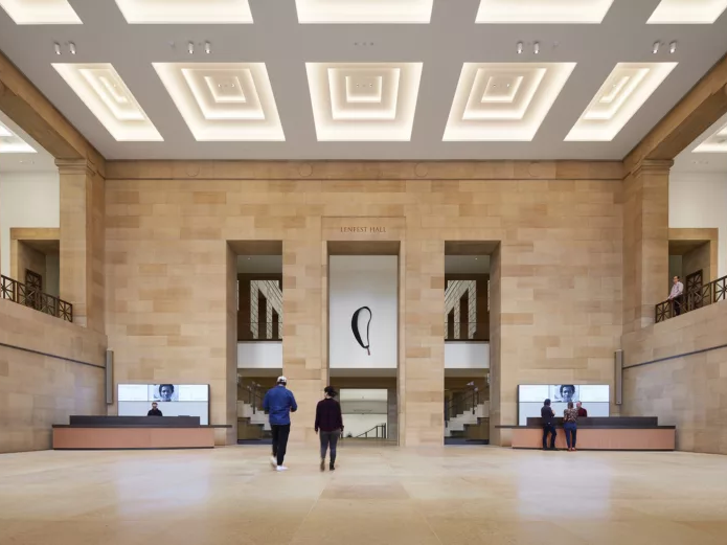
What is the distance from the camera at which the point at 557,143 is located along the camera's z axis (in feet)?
70.5

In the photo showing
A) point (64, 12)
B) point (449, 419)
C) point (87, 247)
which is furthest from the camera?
point (449, 419)

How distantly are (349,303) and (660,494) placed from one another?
22.2 m

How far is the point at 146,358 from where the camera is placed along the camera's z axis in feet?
73.3

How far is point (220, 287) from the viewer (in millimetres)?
22714

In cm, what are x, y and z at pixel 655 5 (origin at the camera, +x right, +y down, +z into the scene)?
(599, -547, 1442)

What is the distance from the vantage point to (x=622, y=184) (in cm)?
2295

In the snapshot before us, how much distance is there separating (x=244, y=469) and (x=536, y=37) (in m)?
11.2

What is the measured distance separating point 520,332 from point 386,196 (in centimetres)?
615

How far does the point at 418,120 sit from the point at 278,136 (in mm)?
4385

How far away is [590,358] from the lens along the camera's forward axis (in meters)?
22.4

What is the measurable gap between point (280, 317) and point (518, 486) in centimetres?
3104

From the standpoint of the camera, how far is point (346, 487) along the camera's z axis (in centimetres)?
859

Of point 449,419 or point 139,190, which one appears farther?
point 449,419

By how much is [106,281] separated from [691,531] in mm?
20443

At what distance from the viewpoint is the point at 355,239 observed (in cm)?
2289

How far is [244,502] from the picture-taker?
7089 mm

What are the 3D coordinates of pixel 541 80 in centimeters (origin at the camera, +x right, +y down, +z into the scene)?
(473, -512, 1871)

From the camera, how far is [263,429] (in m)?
32.2

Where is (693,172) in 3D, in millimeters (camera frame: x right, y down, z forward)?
(11317, -3449, 24131)

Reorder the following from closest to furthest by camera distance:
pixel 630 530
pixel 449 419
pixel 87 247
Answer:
pixel 630 530, pixel 87 247, pixel 449 419

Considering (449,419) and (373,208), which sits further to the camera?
(449,419)

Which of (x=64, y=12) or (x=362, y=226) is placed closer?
(x=64, y=12)
